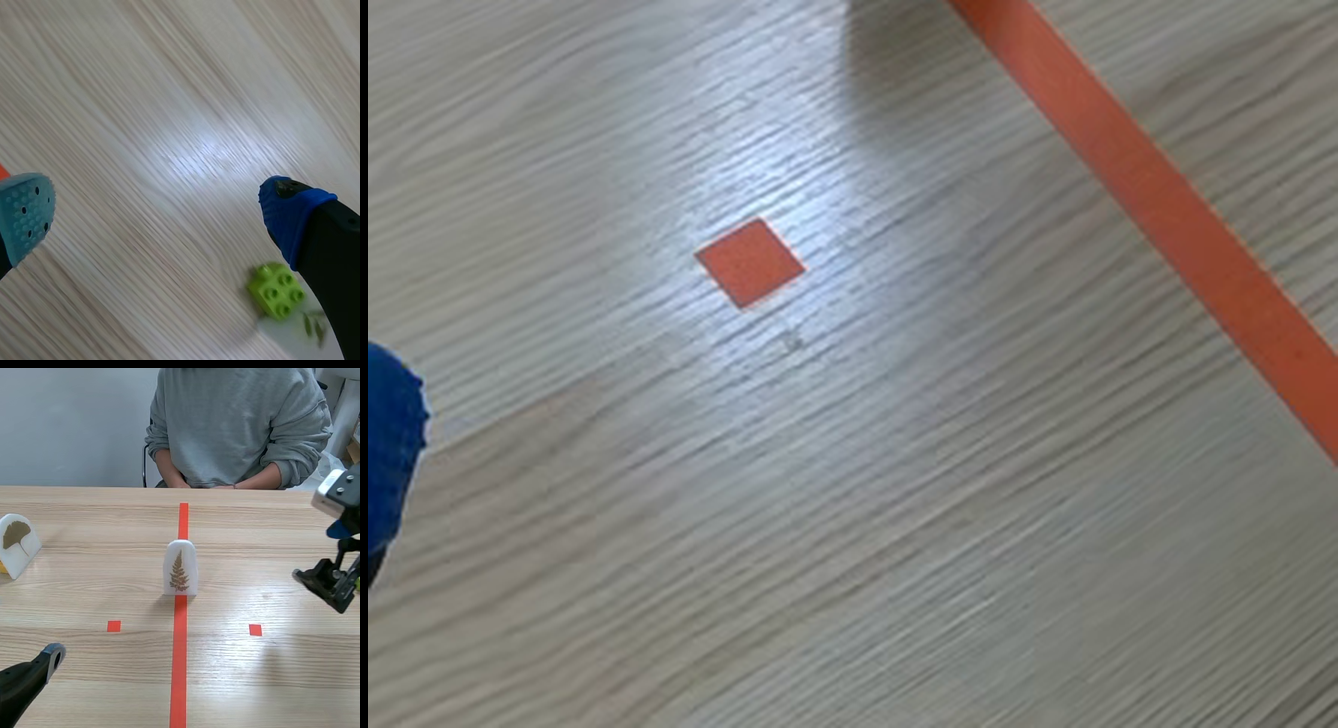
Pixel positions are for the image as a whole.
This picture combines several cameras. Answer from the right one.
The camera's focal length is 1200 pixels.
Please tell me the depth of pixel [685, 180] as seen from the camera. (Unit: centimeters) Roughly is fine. 30 cm
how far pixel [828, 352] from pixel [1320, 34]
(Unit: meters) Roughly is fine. 0.16 m
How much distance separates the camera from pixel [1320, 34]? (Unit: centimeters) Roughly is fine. 33 cm
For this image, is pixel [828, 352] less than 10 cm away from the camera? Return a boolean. false
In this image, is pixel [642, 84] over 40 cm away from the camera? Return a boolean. false
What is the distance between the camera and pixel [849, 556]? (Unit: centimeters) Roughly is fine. 27 cm
